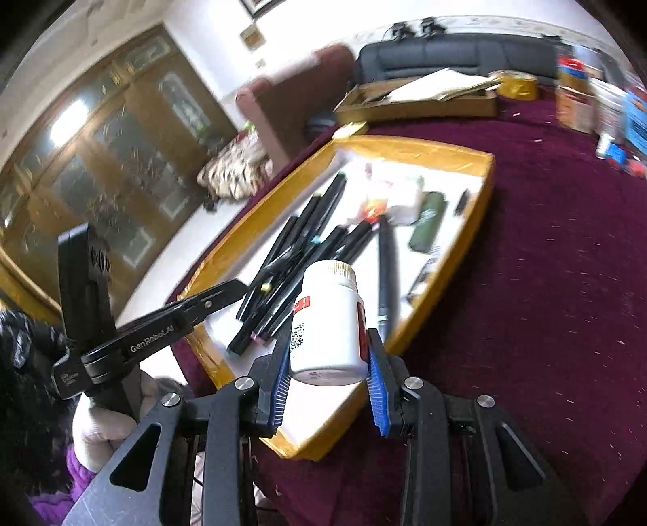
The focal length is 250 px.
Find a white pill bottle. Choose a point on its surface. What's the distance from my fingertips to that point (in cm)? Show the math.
Where the fingertips would meet: pixel (326, 342), depth ≈ 12.9 cm
White pill bottle: pixel (329, 319), depth ≈ 10.1 cm
Forward = object depth - fingertip depth = 10.1 - 12.9 = -2.8 cm
Right of the fingertips ≈ 0.1 cm
Down from the fingertips ≈ -1.8 cm
Total distance = √(forward² + right² + down²) = √((-2.8)² + 0.1² + (-1.8)²) = 3.3 cm
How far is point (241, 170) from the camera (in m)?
1.681
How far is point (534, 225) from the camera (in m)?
0.167
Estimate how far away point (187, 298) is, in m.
0.161
